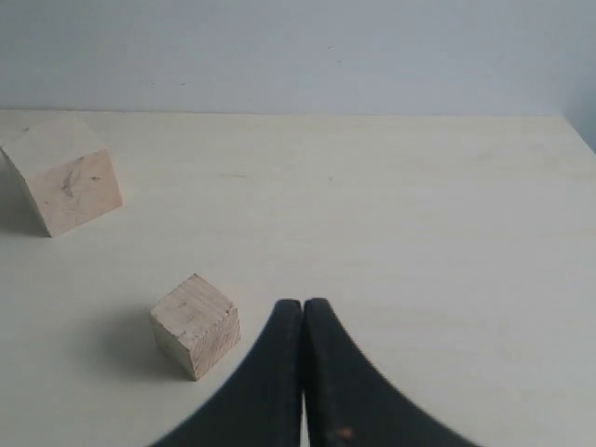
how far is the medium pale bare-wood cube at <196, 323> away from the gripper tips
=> 9.7 inches
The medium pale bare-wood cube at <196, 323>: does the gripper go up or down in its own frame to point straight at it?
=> down
